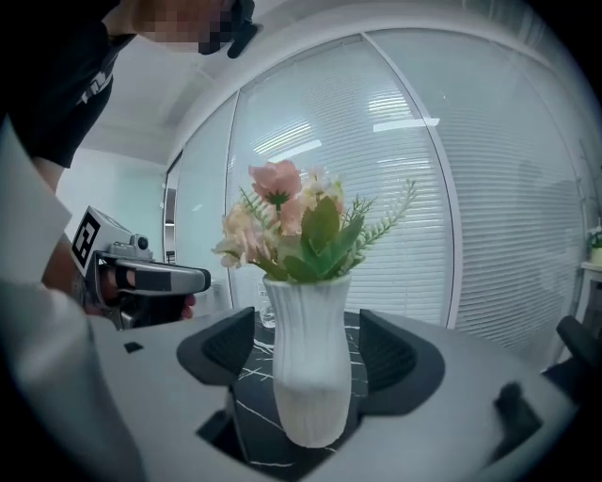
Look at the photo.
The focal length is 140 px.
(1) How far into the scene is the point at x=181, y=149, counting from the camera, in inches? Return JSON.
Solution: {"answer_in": 56.7}
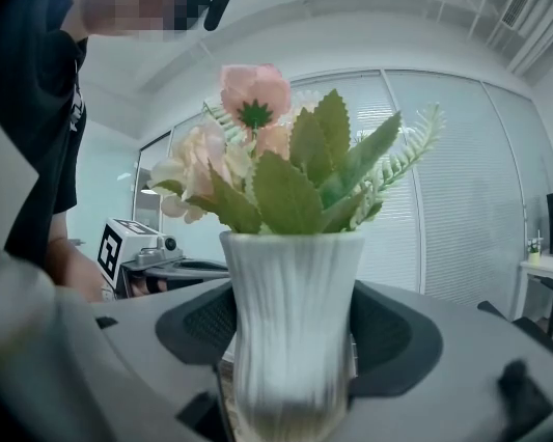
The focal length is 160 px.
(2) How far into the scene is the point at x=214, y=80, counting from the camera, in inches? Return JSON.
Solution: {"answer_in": 52.9}
